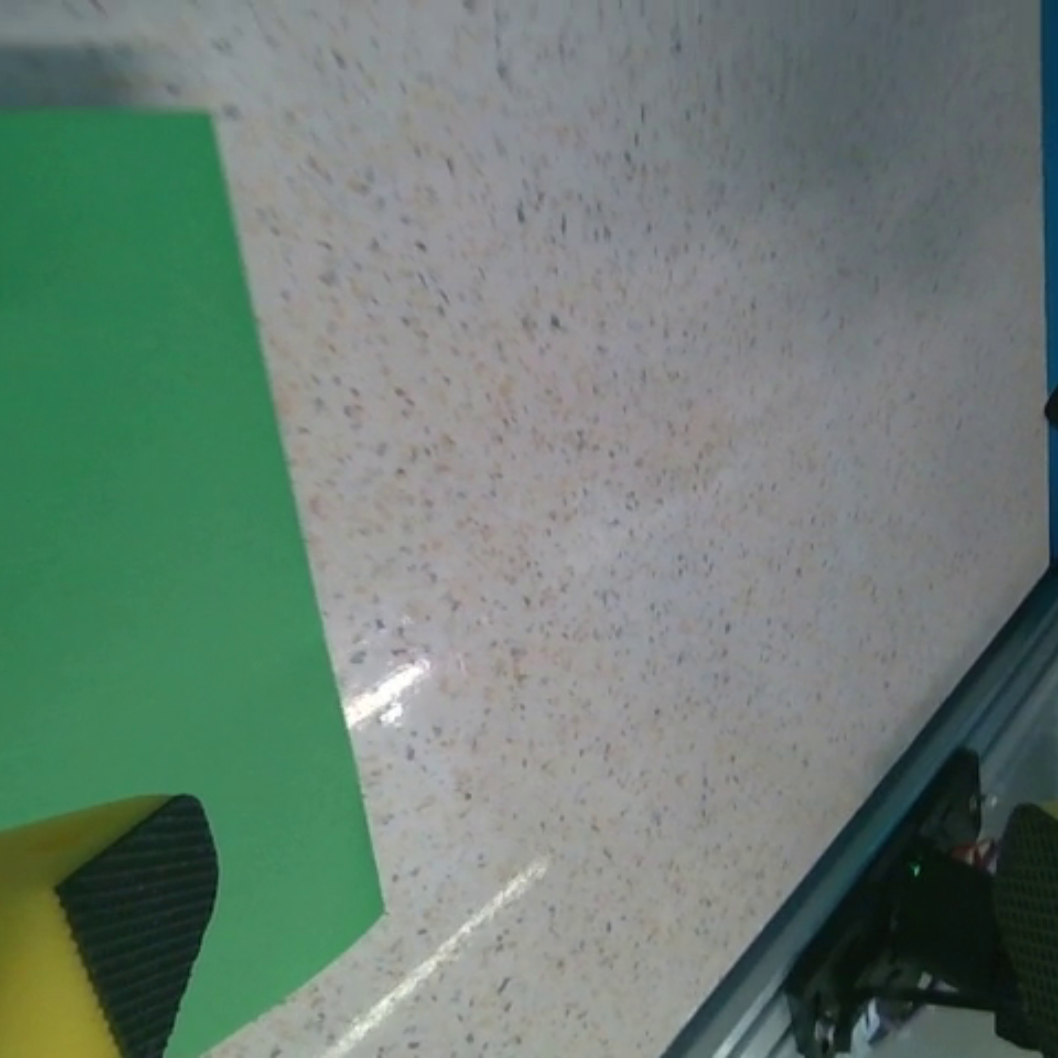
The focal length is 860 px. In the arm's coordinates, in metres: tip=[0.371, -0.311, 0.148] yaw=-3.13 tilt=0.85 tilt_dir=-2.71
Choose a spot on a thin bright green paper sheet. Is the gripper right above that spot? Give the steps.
Thin bright green paper sheet: pixel (102, 638)
Where the gripper would land: (173, 624)
Error right in the image ≈ -0.014 m
Error up in the image ≈ 0.000 m
Image right, in the arm's axes = (cos(yaw), sin(yaw)) = (cos(-3.13), sin(-3.13)) = (-1.000, -0.012)
Image up, in the arm's axes = (-sin(yaw), cos(yaw)) = (0.012, -1.000)
Move = error right × image right + error up × image up = -0.014 × (-1.000, -0.012) + 0.000 × (0.012, -1.000) = (0.014, 0.000) m
New position = tip + move = (0.371, -0.311) + (0.014, 0.000) = (0.385, -0.311) m
Length of the move = √(0.014² + 0.000²) = 0.014 m
Lined up (within 0.02 m)? 0.014 < 0.02, so yes
